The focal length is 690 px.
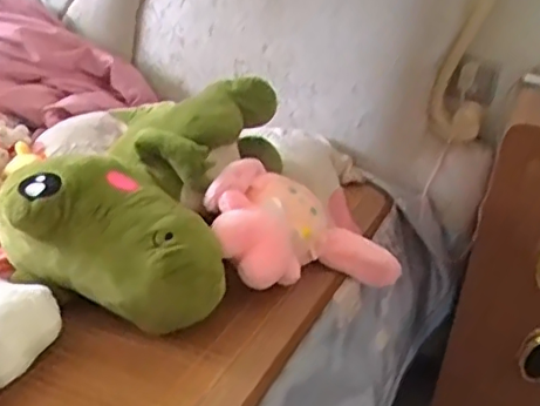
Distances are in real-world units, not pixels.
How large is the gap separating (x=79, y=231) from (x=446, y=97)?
741 millimetres

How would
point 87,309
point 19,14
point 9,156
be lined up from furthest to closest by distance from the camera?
point 19,14 > point 9,156 > point 87,309

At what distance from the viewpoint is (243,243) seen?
88.4 centimetres

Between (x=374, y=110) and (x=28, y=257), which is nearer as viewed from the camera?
(x=28, y=257)

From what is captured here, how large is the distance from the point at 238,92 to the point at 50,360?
46.8 centimetres

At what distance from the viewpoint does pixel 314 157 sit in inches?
47.31

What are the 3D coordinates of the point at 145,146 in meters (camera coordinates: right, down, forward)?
(-0.166, -0.076, 0.930)

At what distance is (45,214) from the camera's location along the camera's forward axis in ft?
2.52

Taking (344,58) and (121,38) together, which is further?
(121,38)

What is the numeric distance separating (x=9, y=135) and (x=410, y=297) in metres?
0.72

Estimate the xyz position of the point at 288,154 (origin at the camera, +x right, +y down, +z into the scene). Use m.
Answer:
(0.033, -0.084, 1.199)

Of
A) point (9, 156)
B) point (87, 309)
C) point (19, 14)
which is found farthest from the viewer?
point (19, 14)

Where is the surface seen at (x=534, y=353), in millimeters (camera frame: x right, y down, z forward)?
(439, 250, 1145)

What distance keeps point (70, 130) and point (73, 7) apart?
36.3cm

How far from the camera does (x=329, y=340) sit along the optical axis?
0.88 meters

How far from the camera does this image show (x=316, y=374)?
2.815 feet

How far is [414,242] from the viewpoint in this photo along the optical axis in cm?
123.1

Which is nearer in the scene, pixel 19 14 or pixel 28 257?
pixel 28 257

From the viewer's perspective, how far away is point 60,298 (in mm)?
803

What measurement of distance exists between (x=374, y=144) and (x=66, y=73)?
0.62 meters

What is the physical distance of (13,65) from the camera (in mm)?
1325

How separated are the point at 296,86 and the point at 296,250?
40.1cm

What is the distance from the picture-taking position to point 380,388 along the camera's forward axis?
39.57 inches
